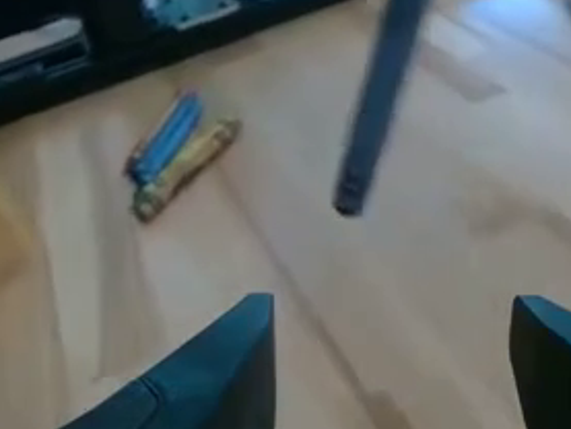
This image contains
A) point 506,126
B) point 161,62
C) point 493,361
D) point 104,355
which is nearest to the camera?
point 493,361

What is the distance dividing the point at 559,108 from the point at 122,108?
284mm

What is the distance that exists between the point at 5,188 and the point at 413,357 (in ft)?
0.940

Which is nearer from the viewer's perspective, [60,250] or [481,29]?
[60,250]

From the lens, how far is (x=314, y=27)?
506 millimetres

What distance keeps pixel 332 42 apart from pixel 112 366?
0.949 feet

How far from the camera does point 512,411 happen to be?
219 mm

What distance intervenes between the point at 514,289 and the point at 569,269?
0.024 meters

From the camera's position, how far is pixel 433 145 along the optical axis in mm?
350

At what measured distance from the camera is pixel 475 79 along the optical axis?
15.42 inches

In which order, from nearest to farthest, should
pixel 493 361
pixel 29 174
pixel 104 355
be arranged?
pixel 493 361 < pixel 104 355 < pixel 29 174

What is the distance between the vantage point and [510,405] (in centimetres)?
22.1

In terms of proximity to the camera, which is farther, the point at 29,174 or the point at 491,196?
the point at 29,174

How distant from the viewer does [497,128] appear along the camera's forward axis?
0.348m

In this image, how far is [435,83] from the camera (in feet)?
1.312

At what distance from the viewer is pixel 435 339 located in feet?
0.823

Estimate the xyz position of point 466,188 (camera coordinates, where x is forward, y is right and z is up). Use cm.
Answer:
(31.6, 8.7, 1.2)

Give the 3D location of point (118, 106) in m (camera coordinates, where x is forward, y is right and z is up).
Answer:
(0.475, -0.113, 0.074)

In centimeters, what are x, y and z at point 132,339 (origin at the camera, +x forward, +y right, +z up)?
(29.2, -6.4, -5.3)

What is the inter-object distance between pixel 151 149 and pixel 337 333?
0.605 ft

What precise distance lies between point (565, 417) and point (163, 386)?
0.051 m

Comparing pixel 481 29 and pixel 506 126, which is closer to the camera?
pixel 506 126

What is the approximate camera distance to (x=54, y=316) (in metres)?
0.316
